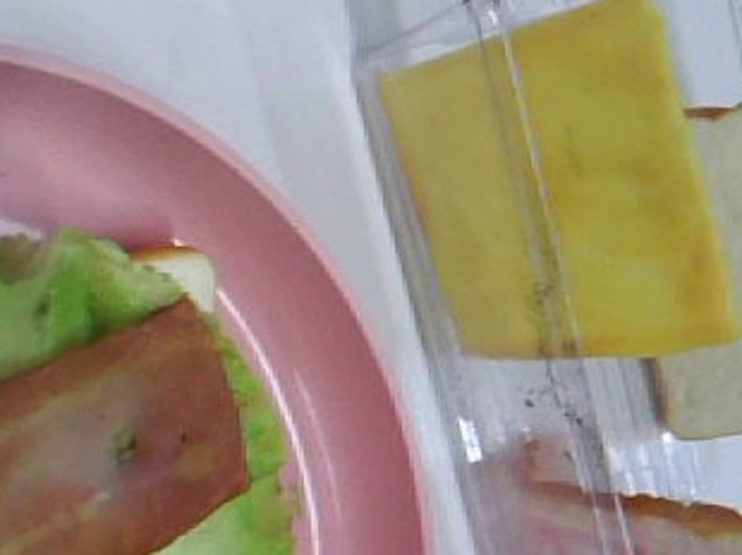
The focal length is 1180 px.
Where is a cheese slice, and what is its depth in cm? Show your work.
Location: (633, 283)
Opposite edges: (514, 29), (601, 355)
Apparent size = √((601 - 514)² + (355 - 29)²) = 337 px
Physical size ≈ 7.9 cm
Depth = focal length × physical size / apparent size = 1180 × 7.9 / 337 = 27.7 cm
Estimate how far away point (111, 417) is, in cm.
21.7
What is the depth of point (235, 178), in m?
0.244
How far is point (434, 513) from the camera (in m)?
0.329
